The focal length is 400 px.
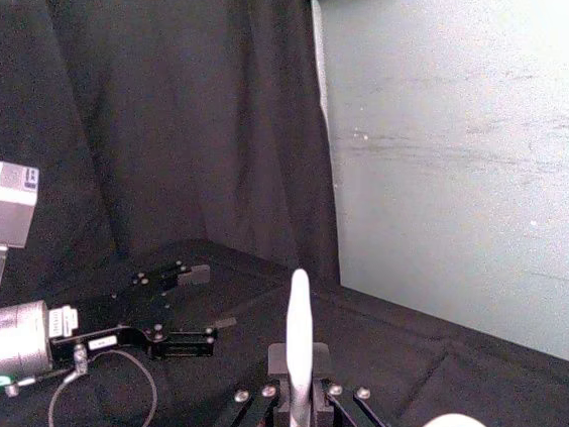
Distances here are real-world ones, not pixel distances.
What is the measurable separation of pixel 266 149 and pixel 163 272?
20.85 inches

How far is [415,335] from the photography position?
1.550 feet

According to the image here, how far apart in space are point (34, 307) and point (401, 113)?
68.9 cm

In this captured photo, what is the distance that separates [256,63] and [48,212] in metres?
0.492

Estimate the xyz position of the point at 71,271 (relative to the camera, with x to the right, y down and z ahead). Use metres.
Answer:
(-0.398, 0.107, 0.725)

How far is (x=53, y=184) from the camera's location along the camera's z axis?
671 millimetres

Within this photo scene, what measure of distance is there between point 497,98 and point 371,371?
498mm

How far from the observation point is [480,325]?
78.7 centimetres

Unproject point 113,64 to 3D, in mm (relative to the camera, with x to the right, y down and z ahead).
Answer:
(-306, -268, 694)

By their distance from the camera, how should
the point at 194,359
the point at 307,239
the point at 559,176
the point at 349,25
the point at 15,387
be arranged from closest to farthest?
1. the point at 15,387
2. the point at 194,359
3. the point at 559,176
4. the point at 349,25
5. the point at 307,239

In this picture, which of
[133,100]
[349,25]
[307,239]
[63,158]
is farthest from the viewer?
[307,239]

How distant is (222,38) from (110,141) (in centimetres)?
29.7

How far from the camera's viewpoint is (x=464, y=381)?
397mm

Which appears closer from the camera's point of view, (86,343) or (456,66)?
(86,343)

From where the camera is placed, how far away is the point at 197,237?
0.884 metres

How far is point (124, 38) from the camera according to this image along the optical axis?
694 mm

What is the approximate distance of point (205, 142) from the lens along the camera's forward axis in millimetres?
825

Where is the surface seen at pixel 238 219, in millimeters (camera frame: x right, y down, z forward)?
(-105, 14, 903)

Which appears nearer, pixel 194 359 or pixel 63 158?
pixel 194 359

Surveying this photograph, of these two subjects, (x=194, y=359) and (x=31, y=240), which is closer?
(x=194, y=359)

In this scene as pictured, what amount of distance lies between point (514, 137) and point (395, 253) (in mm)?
332

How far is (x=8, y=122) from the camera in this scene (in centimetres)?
61.1

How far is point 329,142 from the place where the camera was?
0.919 metres
